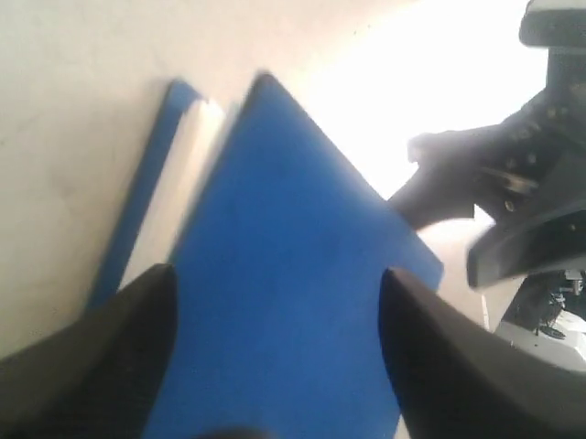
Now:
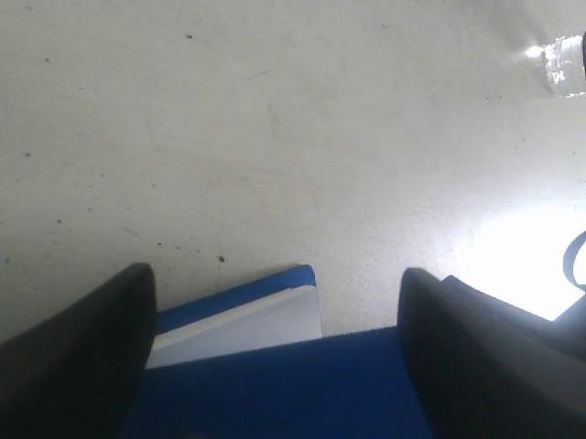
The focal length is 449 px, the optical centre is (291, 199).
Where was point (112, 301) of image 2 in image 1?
on the gripper
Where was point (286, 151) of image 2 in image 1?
[100, 229]
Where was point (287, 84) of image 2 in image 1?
[73, 129]
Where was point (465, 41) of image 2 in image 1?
out of view
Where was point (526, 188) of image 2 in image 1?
[408, 120]
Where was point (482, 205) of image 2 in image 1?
[369, 162]
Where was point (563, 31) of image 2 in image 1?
out of view
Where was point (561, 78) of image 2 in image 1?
out of view
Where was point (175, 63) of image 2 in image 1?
out of view
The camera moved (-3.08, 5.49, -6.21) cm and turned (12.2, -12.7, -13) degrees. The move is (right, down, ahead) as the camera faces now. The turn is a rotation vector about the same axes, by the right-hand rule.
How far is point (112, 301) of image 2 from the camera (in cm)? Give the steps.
Match in image 1: it moves with the camera, so can't triangulate
Depth by eye ≈ 9.2 cm
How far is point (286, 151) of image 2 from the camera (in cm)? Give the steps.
Match in image 1: (100, 229)
Lens distortion: small
With the camera's turn undone = (100, 229) rotated by (-12.2, 12.7, 13) degrees = (193, 290)
Parallax in y = 290 − 151 = 139 px
Pixels from centre = 290 − 199 = 91 px
Depth = (focal length × move down − pixels from centre × move ahead) / parallax = (449 × 5.49 − 91 × (-6.21)) / 139 = (2465.01 − (-565.11)) / 139 = 3030.12 / 139 = 21.8 cm
